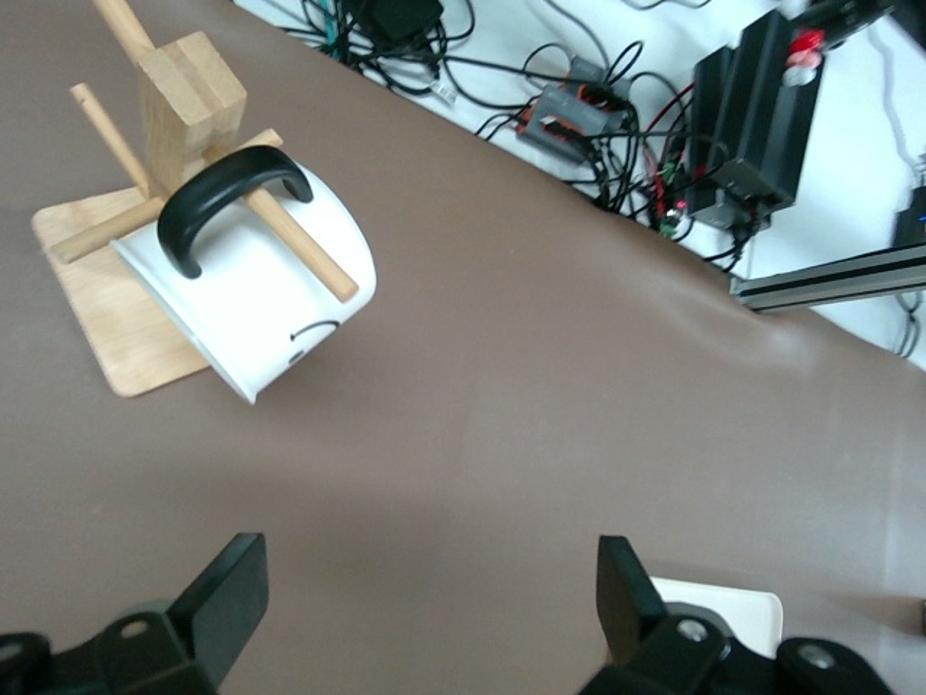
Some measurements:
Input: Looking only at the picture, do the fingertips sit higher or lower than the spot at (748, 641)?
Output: Higher.
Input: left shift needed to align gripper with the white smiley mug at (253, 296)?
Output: Yes.
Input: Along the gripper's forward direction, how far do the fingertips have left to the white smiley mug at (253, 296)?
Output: About 8.2 cm.
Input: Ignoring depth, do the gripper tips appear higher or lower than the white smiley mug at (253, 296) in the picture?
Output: Lower.
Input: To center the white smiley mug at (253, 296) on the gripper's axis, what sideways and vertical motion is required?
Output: Left: 8.1 cm, up: 8.0 cm.
